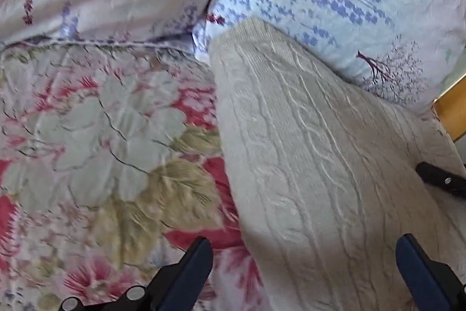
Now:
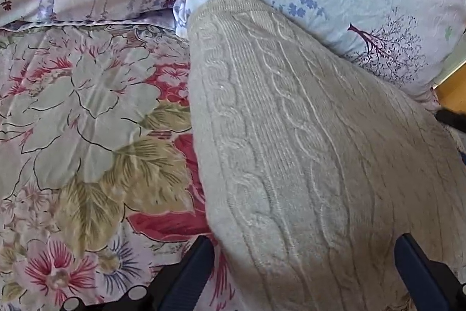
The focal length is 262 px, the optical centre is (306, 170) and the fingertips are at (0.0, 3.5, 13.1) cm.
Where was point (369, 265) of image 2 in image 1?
[381, 273]
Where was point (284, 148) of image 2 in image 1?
[313, 176]
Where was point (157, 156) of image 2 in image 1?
[188, 177]
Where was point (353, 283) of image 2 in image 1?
[368, 287]
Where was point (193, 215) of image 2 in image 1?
[224, 231]
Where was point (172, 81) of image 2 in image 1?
[196, 106]
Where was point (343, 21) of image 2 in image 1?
[352, 49]
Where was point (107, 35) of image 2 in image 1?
[130, 57]
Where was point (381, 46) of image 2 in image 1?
[385, 71]
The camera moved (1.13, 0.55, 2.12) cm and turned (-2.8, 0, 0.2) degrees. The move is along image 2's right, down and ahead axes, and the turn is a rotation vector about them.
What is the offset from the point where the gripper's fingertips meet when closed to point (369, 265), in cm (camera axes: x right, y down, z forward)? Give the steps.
In image 1: (381, 273)
Lens distortion: noticeable, but triangulation still works here
Without the rotation = (381, 273) rotated by (2.8, 0, -0.2) degrees = (380, 258)
Shift in x = 380 - 369 = 11 px
Pixels from centre = 380 - 306 = 74 px
Depth = (focal length · move right - pixels from centre · move ahead) / shift = (262 · 1.13 - 74 · 2.12) / 11 = (296.06 - 156.88) / 11 = 139.18 / 11 = 12.7 cm
Right of the camera ≈ 3.2 cm
Down from the camera ≈ 4.9 cm
Offset = (right, down, depth) - fingertips = (3.2, 4.9, 12.7) - (0.0, 3.5, 13.1) = (3.2, 1.4, -0.4) cm
Would the fingertips close on that exact spot? maybe
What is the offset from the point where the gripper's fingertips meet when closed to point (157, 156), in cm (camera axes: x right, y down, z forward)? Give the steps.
In image 1: (188, 177)
Lens distortion: too large to triangulate
Depth ≈ 13.2 cm
Right of the camera ≈ -8.5 cm
Down from the camera ≈ -0.8 cm
Offset = (right, down, depth) - fingertips = (-8.5, -0.8, 13.2) - (0.0, 3.5, 13.1) = (-8.5, -4.3, 0.1) cm
Would the fingertips close on that exact spot? no
